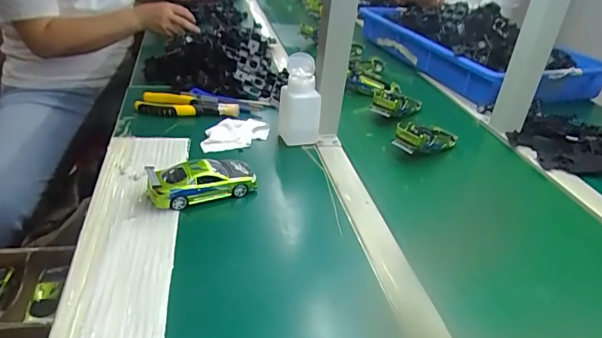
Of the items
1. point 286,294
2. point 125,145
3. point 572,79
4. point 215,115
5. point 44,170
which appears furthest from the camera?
point 44,170

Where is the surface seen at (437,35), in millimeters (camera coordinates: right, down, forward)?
(298, -291, 954)

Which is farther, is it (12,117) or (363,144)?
(12,117)

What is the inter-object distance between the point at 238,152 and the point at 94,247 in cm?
25.5

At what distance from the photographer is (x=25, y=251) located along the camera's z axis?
2.317ft

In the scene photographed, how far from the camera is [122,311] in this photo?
1.246ft

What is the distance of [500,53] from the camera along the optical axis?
89.1cm

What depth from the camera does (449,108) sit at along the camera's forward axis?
889 millimetres

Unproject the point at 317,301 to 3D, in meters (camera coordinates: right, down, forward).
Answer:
(0.016, 0.127, 0.420)

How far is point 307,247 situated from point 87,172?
2.910 ft

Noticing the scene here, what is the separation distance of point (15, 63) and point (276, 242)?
1.002 metres

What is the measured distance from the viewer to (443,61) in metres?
0.950

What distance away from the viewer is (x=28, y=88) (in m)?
1.096

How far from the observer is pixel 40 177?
986mm

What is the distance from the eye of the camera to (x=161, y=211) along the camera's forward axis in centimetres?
50.9

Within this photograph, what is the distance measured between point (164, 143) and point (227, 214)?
0.642 feet

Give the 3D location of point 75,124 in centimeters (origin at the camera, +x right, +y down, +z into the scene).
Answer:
(-60.8, -12.0, 117.5)

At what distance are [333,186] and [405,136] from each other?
0.143 metres

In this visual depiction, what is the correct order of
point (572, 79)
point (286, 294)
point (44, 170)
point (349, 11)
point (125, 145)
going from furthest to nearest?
point (44, 170) → point (572, 79) → point (125, 145) → point (349, 11) → point (286, 294)

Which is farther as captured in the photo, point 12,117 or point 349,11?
point 12,117

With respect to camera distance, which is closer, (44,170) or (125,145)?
(125,145)

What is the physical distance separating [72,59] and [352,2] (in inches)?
33.43

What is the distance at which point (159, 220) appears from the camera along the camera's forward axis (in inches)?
19.68
